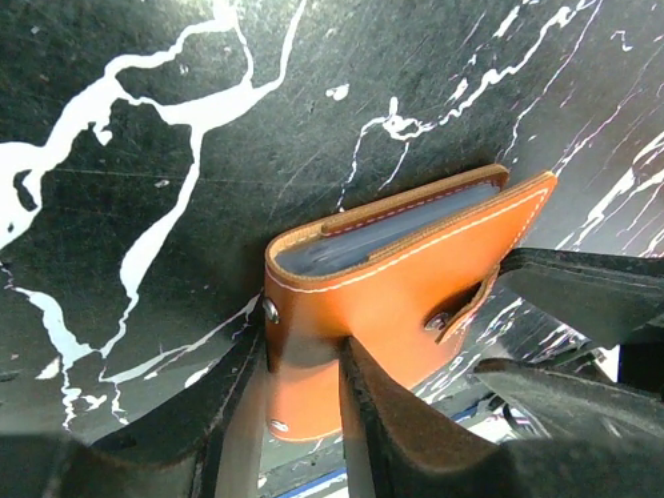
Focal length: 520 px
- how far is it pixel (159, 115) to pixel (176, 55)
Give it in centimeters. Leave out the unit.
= 1.0
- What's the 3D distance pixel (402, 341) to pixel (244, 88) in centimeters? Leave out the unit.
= 10.2
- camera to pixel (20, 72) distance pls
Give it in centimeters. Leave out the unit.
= 6.3
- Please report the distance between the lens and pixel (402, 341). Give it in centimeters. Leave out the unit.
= 16.2
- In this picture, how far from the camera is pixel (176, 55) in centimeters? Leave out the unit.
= 7.3
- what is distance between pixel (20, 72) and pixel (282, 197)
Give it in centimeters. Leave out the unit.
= 5.4
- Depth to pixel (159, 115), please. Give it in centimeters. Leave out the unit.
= 7.8
